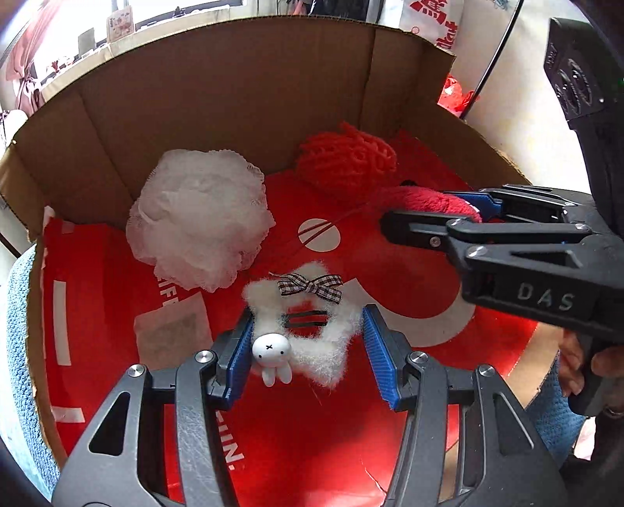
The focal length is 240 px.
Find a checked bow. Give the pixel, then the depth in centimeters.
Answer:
(310, 284), 11.6 centimeters

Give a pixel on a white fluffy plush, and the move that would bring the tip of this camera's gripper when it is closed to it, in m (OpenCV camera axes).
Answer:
(308, 332), offset (0.000, 0.003, -0.025)

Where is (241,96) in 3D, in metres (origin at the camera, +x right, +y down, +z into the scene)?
(-0.045, -0.101, 0.133)

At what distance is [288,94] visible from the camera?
0.15 metres

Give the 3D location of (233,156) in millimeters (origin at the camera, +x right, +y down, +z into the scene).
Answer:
(-48, -59, 140)

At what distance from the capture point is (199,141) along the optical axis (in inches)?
5.65

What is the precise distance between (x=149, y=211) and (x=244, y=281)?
7.5 centimetres

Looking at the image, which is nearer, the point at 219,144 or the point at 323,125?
the point at 219,144

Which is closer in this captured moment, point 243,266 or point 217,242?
point 217,242

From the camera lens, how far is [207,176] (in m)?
0.12

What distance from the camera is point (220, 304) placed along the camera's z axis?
14.1 cm

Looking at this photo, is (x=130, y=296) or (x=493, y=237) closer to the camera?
(x=493, y=237)

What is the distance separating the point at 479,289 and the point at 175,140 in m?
0.19

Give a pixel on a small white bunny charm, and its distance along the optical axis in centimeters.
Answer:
(271, 351), 8.8 centimeters

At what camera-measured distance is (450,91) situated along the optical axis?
1.765ft

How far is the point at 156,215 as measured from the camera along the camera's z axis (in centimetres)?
11.3

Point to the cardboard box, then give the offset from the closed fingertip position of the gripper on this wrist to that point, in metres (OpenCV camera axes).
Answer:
[234,78], offset (-0.047, -0.142, -0.012)

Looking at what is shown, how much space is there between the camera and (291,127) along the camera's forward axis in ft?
0.57

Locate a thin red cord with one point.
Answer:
(317, 234)

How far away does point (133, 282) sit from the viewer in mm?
138

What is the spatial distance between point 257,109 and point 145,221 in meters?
0.11

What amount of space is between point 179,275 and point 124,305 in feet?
0.19
